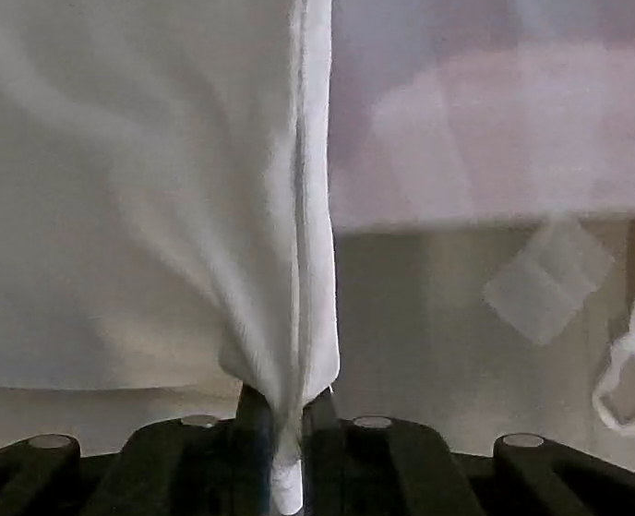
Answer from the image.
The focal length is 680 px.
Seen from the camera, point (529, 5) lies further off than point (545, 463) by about 0.12 metres.
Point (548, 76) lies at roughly 0.20 metres from the camera.
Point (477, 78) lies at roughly 0.20 metres from the camera.
